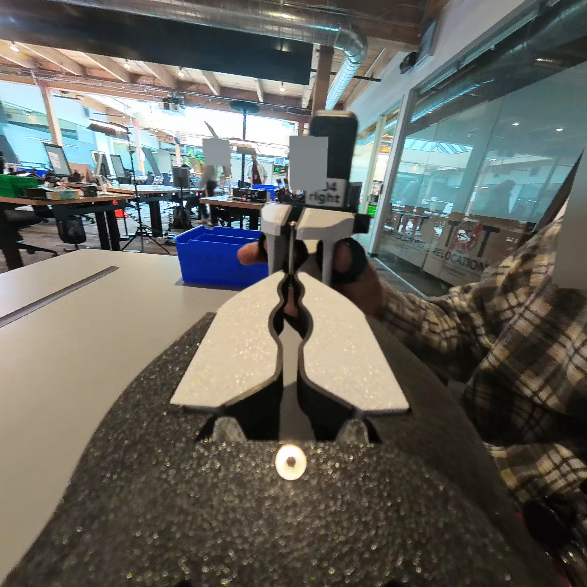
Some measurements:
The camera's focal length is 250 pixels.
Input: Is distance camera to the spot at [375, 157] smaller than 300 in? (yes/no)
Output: Yes
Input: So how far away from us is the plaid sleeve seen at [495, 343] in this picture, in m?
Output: 0.316 m
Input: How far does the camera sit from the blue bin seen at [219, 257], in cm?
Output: 53.8 cm
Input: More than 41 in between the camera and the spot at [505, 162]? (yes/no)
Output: Yes
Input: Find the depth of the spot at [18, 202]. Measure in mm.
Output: 1651 mm
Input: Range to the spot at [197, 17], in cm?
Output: 285.2 cm
